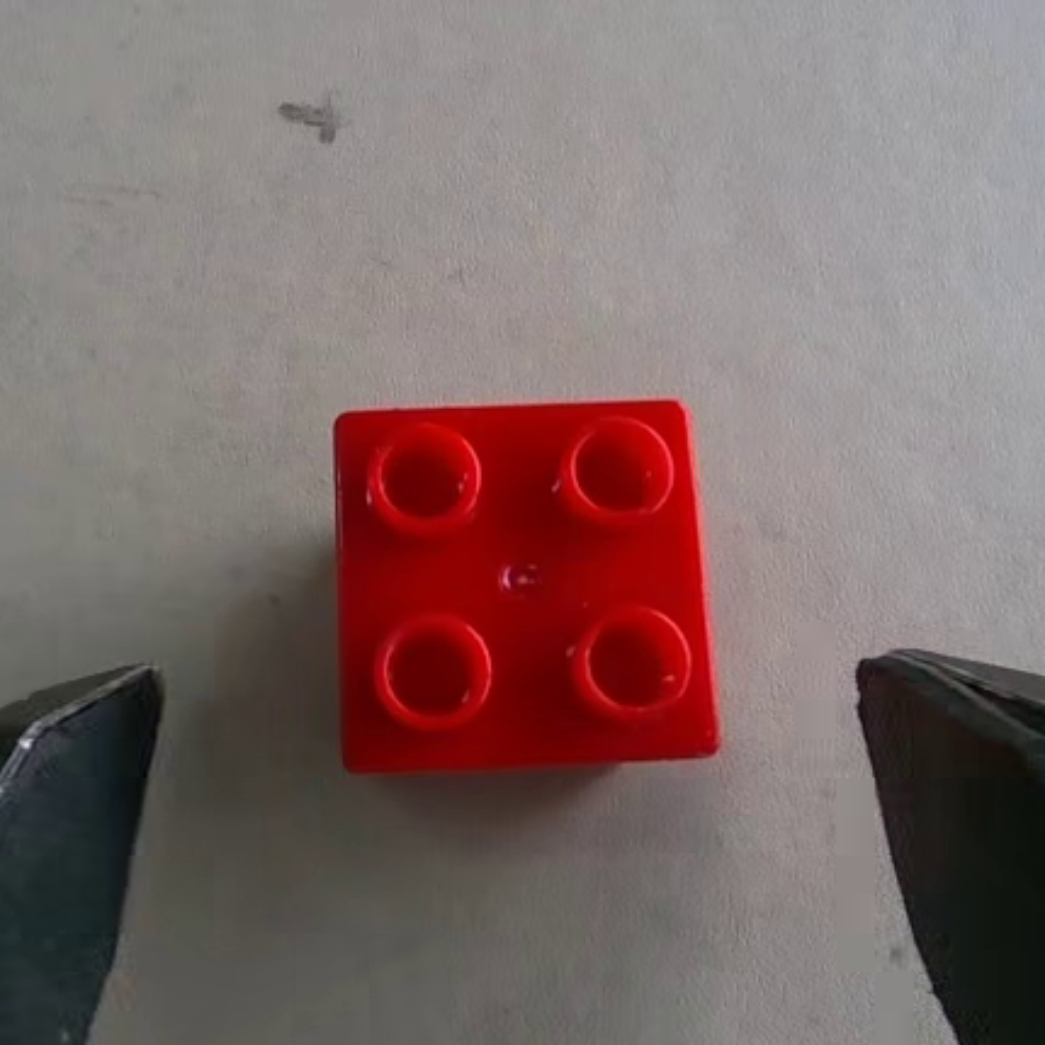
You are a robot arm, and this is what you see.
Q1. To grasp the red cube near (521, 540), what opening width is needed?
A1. About 3.4 centimetres across.

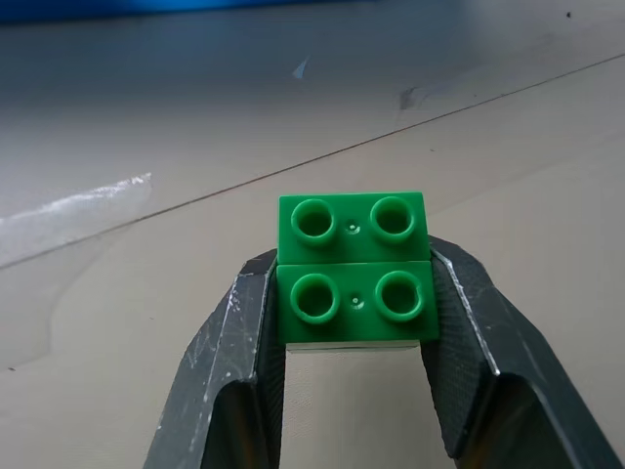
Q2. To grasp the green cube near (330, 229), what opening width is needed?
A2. About 1.6 centimetres across.

